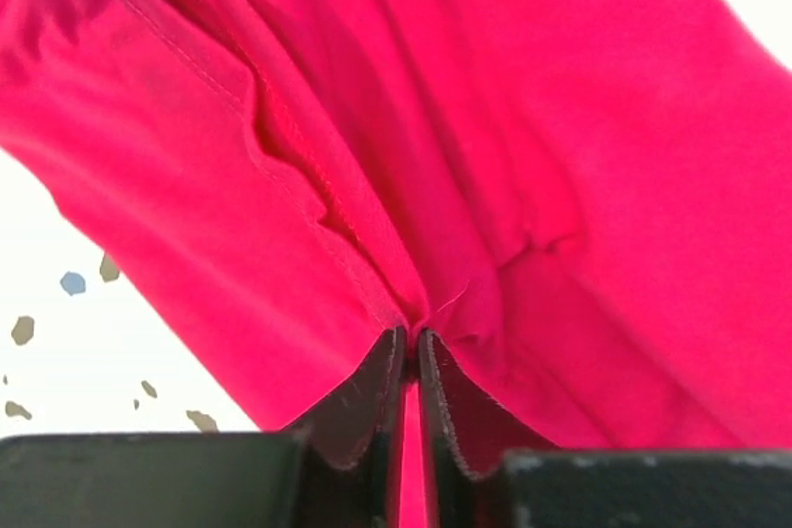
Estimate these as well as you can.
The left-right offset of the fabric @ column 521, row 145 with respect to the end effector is 1.3 inches right.
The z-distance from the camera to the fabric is 6.6 inches.
